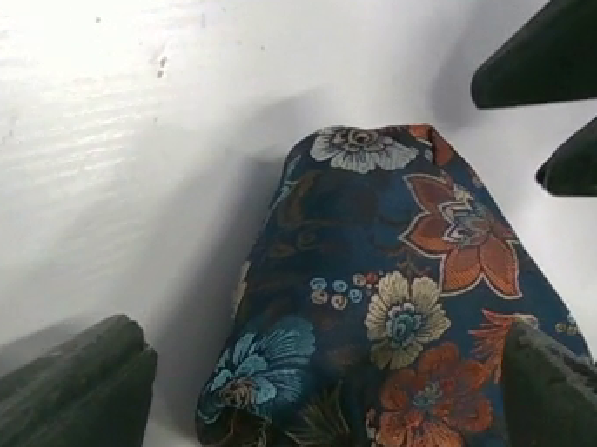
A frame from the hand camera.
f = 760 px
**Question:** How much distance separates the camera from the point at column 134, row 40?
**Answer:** 7.0 inches

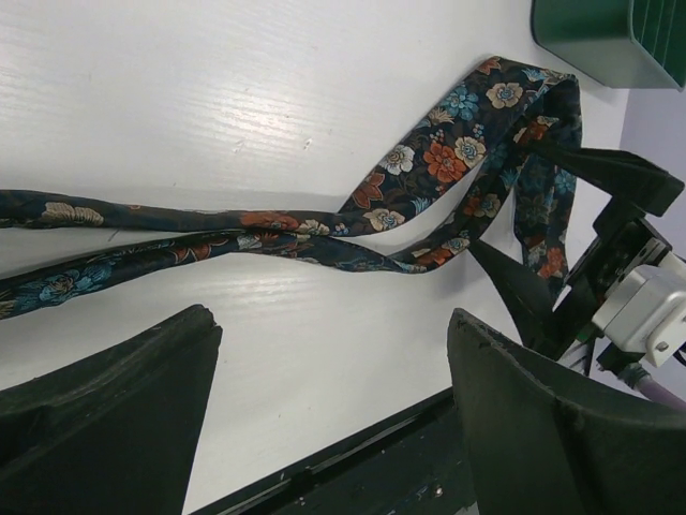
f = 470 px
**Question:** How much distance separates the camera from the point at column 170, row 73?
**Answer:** 7.6 inches

